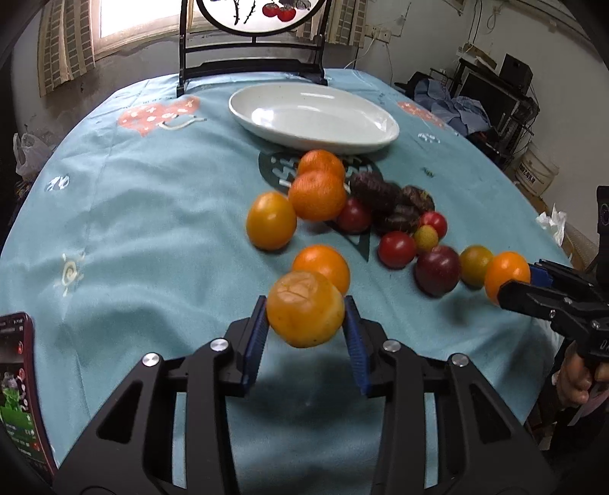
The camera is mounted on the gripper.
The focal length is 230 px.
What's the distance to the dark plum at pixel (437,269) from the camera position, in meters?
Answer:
0.151 m
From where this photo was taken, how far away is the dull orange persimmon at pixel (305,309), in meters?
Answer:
0.098 m
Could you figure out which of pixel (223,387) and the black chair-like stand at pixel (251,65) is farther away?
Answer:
the black chair-like stand at pixel (251,65)
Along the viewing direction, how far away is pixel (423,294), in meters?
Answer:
0.168 m
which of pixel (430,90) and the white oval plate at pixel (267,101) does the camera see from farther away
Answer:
pixel (430,90)
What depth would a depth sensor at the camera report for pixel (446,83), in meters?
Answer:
1.082 m
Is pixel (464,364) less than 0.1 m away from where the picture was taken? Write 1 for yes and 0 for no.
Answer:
1
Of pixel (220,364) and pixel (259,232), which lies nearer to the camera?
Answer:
pixel (220,364)
